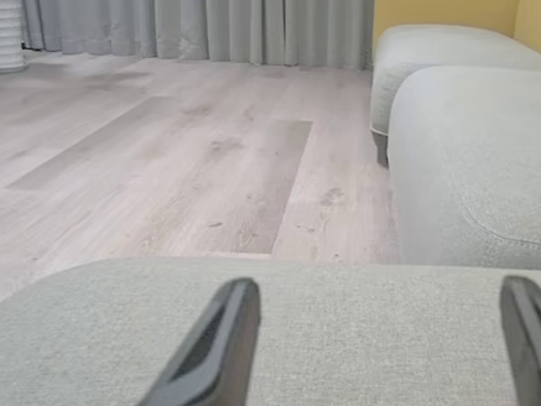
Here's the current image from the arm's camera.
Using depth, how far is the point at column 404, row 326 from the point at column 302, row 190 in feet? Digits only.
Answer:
4.4
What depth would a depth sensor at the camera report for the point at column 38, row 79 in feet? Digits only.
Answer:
10.1
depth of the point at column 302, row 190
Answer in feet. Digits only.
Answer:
5.6
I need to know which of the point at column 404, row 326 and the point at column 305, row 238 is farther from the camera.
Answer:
point at column 305, row 238
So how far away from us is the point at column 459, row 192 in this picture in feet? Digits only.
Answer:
2.4
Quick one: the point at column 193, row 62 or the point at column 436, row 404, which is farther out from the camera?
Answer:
point at column 193, row 62
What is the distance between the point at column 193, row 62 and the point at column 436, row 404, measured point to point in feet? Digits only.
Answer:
11.7
